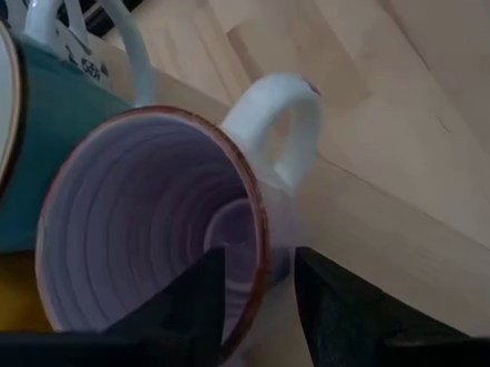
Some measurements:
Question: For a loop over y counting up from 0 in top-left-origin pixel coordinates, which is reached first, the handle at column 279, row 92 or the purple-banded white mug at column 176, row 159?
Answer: The handle.

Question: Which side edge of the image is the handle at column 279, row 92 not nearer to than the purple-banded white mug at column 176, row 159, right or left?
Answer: Left.

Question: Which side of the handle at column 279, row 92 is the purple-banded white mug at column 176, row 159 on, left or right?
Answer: Left.

